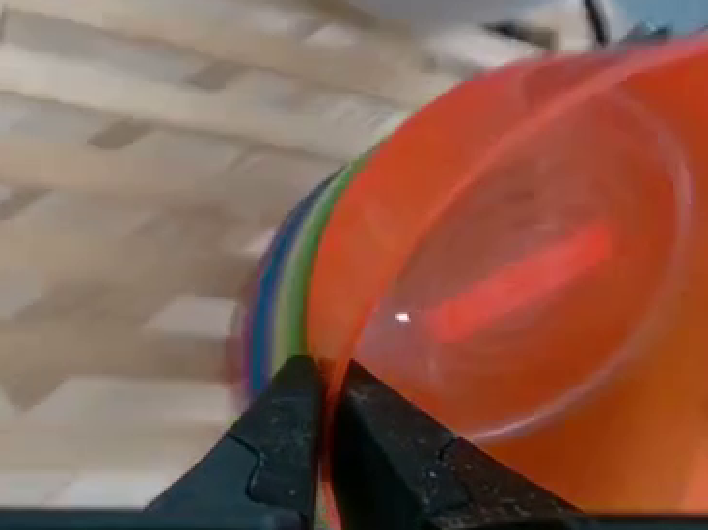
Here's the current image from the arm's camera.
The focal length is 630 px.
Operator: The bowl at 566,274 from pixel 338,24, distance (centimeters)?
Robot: about 13.3 centimeters
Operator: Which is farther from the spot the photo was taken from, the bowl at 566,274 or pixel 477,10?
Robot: pixel 477,10
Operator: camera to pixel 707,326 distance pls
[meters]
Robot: about 0.168 meters
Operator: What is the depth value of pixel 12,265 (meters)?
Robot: about 0.167 meters
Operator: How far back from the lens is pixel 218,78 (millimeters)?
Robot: about 209 millimeters
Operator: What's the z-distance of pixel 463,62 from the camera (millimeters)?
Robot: about 264 millimeters
